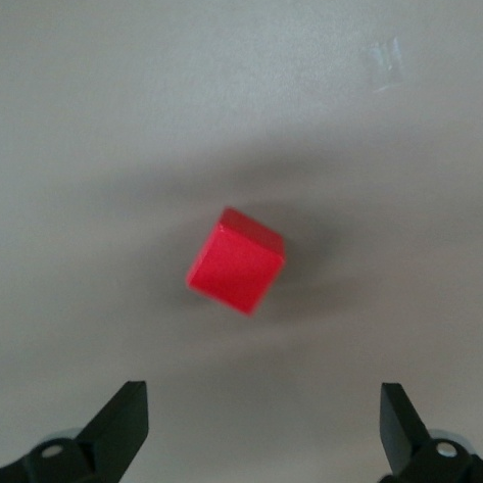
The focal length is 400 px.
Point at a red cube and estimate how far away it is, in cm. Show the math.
Location: (236, 268)
Opposite edges: (205, 244), (271, 282)
Apparent span = √((271 - 205)² + (282 - 244)²) = 76 px
Physical span ≈ 4.9 cm
Distance from the camera = focal length · physical span / apparent span = 400 · 4.9 / 76 = 25.8 cm
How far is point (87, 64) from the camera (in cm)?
25.5
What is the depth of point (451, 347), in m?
0.345
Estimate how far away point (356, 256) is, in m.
0.312
